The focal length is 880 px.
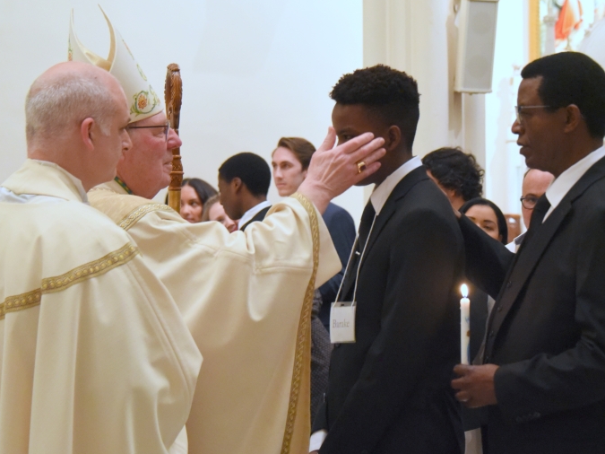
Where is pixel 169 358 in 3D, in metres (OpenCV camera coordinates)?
(-0.30, 0.30, 2.01)

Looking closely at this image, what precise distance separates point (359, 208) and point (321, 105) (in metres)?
0.98

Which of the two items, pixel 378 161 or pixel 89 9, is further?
pixel 89 9

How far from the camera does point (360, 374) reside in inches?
91.4

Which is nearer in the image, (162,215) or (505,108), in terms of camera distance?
(162,215)

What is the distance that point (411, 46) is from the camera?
5955 mm

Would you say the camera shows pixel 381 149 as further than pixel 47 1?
No

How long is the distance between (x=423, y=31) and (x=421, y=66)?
0.75ft

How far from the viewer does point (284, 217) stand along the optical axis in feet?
8.31

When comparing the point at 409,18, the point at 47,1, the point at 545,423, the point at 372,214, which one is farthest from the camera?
the point at 47,1

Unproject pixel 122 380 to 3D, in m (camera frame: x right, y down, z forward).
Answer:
(-0.39, 0.34, 1.91)

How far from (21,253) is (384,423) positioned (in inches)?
39.6

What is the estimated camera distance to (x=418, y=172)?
2.49 m

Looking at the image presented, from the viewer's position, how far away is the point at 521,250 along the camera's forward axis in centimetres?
238

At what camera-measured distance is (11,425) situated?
1934 millimetres

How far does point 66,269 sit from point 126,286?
0.14 metres

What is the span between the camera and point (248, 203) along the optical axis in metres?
5.13

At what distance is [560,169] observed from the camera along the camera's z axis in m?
2.36

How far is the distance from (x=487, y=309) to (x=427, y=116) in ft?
9.76

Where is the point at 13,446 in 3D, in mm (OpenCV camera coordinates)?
(-638, 484, 1939)

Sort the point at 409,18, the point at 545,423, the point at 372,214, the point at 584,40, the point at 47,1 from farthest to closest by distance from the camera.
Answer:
the point at 584,40
the point at 47,1
the point at 409,18
the point at 372,214
the point at 545,423

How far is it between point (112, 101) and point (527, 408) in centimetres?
125

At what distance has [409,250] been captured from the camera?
230 centimetres
